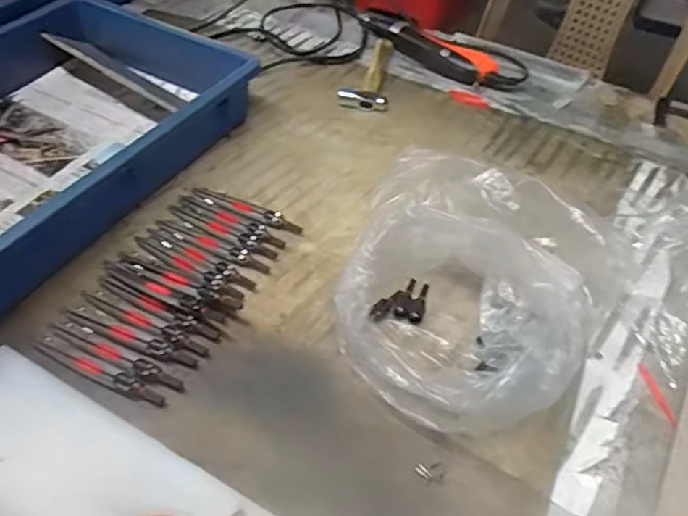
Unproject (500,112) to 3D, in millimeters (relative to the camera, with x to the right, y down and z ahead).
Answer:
(199, -186, 737)

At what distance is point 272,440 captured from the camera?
0.426 metres

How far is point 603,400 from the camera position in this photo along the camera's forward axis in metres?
0.466

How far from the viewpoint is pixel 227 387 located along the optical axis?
0.455 meters

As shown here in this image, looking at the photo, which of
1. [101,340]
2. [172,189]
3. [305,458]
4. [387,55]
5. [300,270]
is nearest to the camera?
[305,458]

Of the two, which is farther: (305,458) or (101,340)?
(101,340)

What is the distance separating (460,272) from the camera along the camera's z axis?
1.783ft

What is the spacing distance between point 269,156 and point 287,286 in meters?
0.192

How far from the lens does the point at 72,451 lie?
0.404 meters

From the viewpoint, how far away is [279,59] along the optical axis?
0.784 m

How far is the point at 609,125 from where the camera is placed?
72.4 centimetres

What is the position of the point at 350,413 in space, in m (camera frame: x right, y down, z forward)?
(0.005, 0.119, 0.442)

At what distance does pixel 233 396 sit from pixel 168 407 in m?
0.050

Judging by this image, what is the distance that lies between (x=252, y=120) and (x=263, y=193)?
0.416ft

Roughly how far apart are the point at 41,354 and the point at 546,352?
39.9 centimetres

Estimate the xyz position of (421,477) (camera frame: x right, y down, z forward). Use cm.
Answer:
(5.6, 15.7, 41.5)

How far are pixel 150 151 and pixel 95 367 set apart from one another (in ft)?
0.704

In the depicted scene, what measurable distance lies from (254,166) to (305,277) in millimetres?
172

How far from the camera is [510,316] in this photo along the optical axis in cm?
48.2

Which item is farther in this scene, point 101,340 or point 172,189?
point 172,189

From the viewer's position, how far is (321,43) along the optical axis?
821 mm

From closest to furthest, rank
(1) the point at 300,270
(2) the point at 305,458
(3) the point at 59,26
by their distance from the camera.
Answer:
1. (2) the point at 305,458
2. (1) the point at 300,270
3. (3) the point at 59,26

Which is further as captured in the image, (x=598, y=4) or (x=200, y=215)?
(x=598, y=4)
